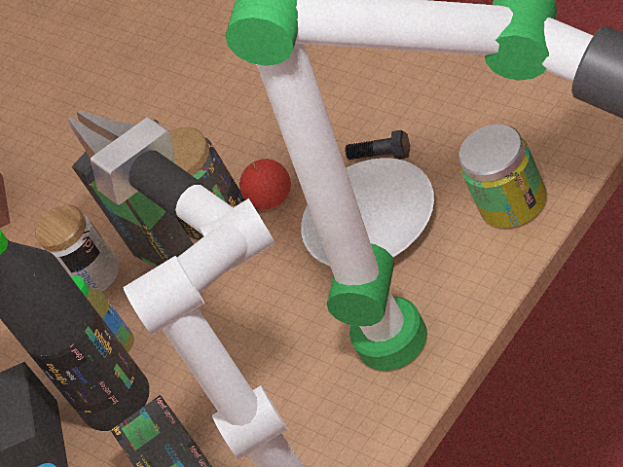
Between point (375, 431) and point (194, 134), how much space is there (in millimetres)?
446

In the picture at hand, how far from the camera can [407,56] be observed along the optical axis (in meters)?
2.31

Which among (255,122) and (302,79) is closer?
(302,79)

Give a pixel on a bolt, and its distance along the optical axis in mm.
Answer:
(381,147), 2191 mm

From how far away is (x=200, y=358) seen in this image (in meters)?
1.71

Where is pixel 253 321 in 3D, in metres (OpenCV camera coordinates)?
(-0.068, 0.103, 2.121)

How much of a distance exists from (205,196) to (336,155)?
0.460 ft

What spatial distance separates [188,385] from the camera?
2.10m

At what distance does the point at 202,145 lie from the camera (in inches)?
84.87

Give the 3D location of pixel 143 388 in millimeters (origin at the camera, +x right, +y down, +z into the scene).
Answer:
(-194, 179, 2097)

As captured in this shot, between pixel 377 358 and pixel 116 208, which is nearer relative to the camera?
pixel 377 358

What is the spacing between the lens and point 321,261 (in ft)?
6.89

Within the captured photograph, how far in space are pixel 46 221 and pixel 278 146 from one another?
0.31 meters

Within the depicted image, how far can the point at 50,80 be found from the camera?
2537 mm

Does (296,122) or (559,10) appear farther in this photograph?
(559,10)

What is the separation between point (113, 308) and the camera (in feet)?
7.00

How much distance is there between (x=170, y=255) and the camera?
2170mm

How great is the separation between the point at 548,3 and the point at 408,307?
42.3cm
